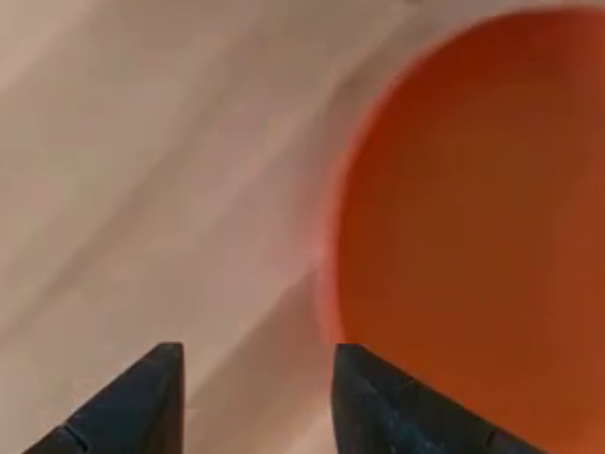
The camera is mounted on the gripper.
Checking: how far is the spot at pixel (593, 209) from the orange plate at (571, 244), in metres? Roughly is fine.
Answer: distance from the spot at pixel (593, 209) to the orange plate at (571, 244) is roughly 0.02 metres
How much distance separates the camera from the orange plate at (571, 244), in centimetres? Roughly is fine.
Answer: The estimated depth of the orange plate at (571, 244) from the camera is 30 centimetres.
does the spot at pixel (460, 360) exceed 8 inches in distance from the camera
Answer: yes
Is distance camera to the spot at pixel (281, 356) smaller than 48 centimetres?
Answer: yes
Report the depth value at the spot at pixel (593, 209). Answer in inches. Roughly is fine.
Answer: The estimated depth of the spot at pixel (593, 209) from the camera is 12 inches.
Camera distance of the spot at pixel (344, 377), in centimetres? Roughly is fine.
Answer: From the viewpoint of this photo, the spot at pixel (344, 377) is 10 centimetres away.
